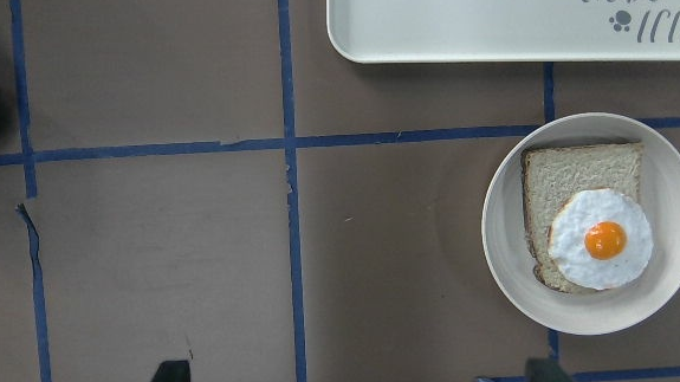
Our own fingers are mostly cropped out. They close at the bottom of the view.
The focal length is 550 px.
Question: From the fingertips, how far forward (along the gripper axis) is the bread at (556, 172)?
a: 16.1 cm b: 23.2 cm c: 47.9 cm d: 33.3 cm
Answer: d

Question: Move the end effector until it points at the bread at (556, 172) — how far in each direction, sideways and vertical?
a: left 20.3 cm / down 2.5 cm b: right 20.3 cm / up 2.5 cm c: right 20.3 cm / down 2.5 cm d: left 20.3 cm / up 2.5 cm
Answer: b

